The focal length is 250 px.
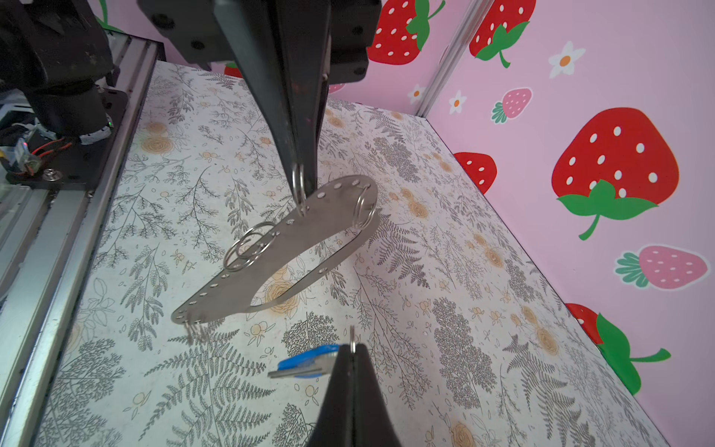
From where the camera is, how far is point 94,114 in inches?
12.62

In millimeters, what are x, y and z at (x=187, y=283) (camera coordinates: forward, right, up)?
(275, -183, -68)

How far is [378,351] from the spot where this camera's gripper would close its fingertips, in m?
0.234

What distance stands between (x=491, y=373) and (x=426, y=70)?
0.760m

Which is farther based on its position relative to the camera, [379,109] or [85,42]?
[379,109]

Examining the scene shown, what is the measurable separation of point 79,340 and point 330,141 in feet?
1.500

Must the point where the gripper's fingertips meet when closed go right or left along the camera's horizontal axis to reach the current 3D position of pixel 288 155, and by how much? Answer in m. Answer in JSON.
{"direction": "left", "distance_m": 0.028}

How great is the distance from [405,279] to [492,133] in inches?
19.37

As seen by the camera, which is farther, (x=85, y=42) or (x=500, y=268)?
(x=500, y=268)

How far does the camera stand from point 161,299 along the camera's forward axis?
25.7 centimetres

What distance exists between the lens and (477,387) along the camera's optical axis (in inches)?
12.52

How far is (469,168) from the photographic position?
713mm

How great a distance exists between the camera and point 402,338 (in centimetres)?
32.4

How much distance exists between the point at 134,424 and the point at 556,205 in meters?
0.714

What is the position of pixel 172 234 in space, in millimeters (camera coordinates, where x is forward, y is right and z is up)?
(303, -219, -18)

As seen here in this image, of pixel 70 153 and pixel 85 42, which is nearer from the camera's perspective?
pixel 85 42

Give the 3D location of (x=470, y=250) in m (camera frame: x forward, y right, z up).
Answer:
(0.483, 0.226, -0.058)

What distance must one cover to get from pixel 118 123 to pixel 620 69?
32.98 inches

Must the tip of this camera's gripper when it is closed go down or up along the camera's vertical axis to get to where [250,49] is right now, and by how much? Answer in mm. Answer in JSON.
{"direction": "up", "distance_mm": 113}

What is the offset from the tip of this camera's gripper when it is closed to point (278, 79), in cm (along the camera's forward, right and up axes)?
(0.9, -3.0, 10.4)

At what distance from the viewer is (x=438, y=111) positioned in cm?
81.0

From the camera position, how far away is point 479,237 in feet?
1.705

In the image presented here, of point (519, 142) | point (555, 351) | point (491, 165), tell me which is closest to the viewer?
point (555, 351)

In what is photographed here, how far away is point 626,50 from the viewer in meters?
0.440

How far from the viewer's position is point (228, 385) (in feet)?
0.767

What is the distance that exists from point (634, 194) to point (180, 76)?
0.868 metres

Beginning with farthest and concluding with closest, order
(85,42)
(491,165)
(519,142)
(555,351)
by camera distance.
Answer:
1. (491,165)
2. (519,142)
3. (555,351)
4. (85,42)
